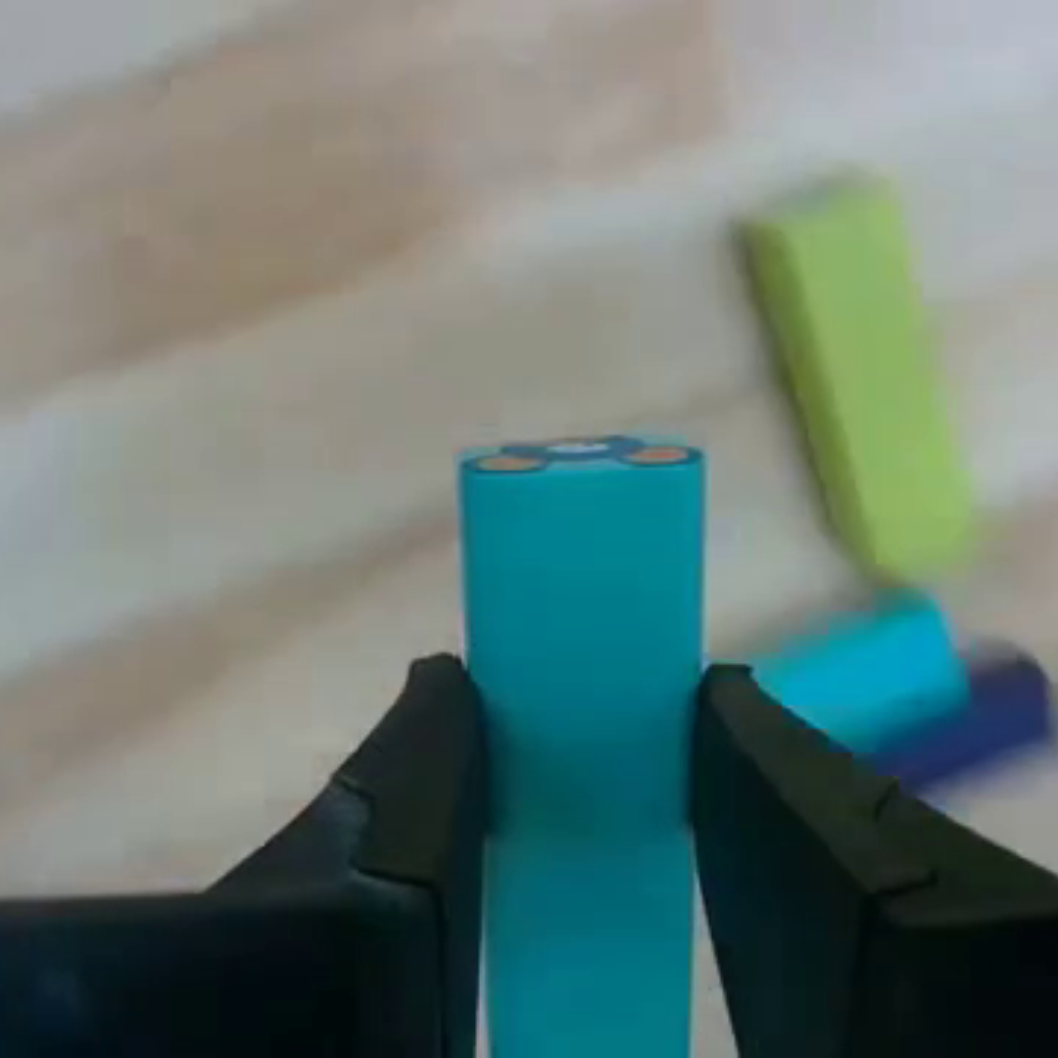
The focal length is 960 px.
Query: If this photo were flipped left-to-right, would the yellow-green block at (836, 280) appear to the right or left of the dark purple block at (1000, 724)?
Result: right
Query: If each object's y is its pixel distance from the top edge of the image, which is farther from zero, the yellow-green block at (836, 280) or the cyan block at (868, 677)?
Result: the cyan block
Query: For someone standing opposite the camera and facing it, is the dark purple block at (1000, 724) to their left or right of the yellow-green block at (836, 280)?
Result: left
